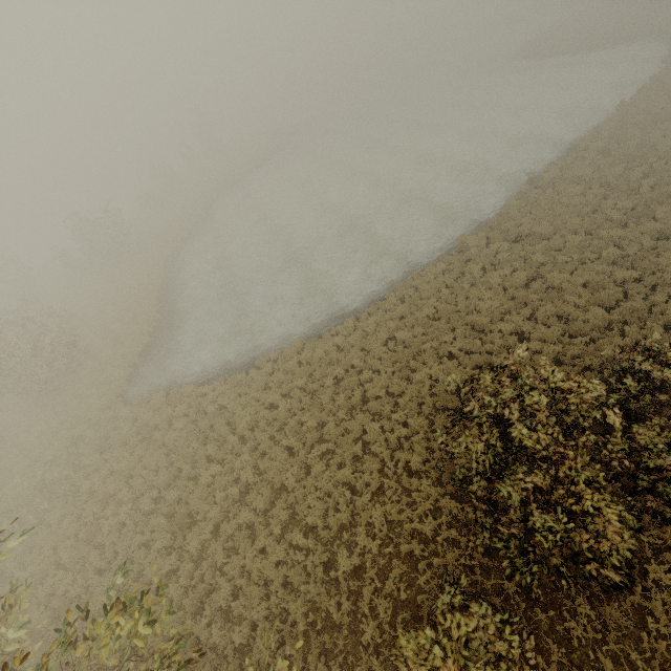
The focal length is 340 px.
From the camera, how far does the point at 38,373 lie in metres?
20.8

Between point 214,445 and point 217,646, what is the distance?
6795 millimetres

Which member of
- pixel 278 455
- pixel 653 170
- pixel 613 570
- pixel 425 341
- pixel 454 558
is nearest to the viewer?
pixel 613 570

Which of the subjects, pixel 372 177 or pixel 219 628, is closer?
pixel 219 628

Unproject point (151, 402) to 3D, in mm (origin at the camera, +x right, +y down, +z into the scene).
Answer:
(-9649, 3491, 17594)

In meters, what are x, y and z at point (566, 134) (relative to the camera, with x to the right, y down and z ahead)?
(16.83, -14.61, 24.42)

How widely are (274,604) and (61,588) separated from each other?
802 centimetres

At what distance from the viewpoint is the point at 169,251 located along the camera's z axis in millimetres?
34062

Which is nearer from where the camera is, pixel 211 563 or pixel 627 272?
pixel 211 563

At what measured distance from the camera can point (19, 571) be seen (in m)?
12.8

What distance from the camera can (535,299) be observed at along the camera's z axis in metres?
14.2

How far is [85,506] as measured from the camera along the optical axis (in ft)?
47.2

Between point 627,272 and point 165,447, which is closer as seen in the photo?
point 627,272

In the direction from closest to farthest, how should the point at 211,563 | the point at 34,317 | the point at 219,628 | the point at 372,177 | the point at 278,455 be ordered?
the point at 219,628, the point at 211,563, the point at 278,455, the point at 34,317, the point at 372,177

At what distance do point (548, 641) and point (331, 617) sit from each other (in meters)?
5.20

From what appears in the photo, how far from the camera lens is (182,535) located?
480 inches

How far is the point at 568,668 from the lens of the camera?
7.18m

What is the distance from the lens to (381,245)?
73.4 ft

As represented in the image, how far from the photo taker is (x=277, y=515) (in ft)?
37.6

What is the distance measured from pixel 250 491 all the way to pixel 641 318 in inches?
608
